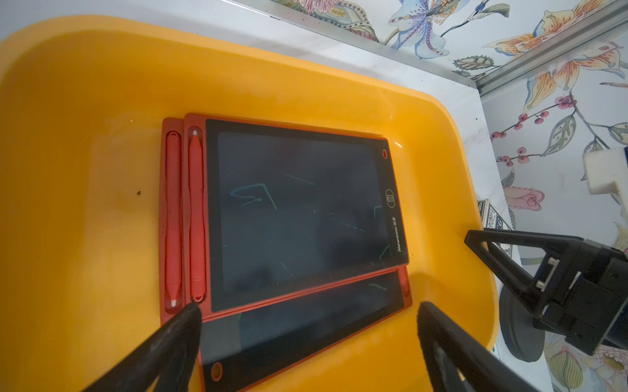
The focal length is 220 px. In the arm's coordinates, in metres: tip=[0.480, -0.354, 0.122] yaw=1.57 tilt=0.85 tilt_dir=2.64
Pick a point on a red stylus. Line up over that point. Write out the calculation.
Red stylus: pixel (173, 139)
Spot straight below the gripper: (258, 289)
Error right in the image ≈ -0.068 m
Error up in the image ≈ 0.101 m
Image right, in the arm's axes = (cos(yaw), sin(yaw)) = (cos(1.57), sin(1.57)) = (0.001, 1.000)
Image up, in the arm's axes = (-sin(yaw), cos(yaw)) = (-1.000, 0.001)
Move = error right × image right + error up × image up = -0.068 × (0.001, 1.000) + 0.101 × (-1.000, 0.001) = (-0.101, -0.068) m
Goal = tip + move = (0.480, -0.354) + (-0.101, -0.068) = (0.379, -0.422) m
Length of the move = √((-0.101)² + (-0.068)²) = 0.122 m
Already lined up (within 0.02 m)? 0.122 ≥ 0.02, so no
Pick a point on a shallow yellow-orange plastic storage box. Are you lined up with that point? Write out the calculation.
Shallow yellow-orange plastic storage box: pixel (96, 76)
Spot straight below the gripper: (258, 289)
Error right in the image ≈ -0.107 m
Error up in the image ≈ 0.117 m
Image right, in the arm's axes = (cos(yaw), sin(yaw)) = (cos(1.57), sin(1.57)) = (0.001, 1.000)
Image up, in the arm's axes = (-sin(yaw), cos(yaw)) = (-1.000, 0.001)
Move = error right × image right + error up × image up = -0.107 × (0.001, 1.000) + 0.117 × (-1.000, 0.001) = (-0.117, -0.107) m
Goal = tip + move = (0.480, -0.354) + (-0.117, -0.107) = (0.363, -0.461) m
Length of the move = √((-0.117)² + (-0.107)²) = 0.159 m
Lined up (within 0.02 m)? 0.159 ≥ 0.02, so no
